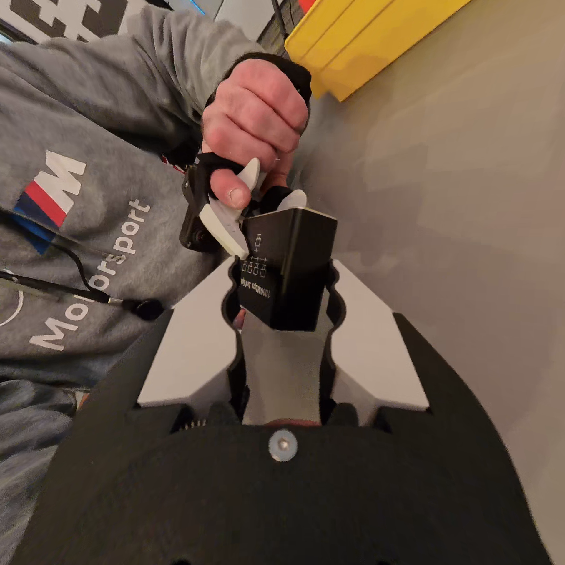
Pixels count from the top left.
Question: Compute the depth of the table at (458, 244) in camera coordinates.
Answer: 6.3 in

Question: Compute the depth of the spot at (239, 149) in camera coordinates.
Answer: 7.0 in

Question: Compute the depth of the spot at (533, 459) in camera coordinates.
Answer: 4.2 in

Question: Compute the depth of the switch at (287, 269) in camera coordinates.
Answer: 4.7 in

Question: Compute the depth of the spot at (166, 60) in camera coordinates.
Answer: 13.2 in

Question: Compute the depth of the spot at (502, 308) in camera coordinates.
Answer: 5.2 in

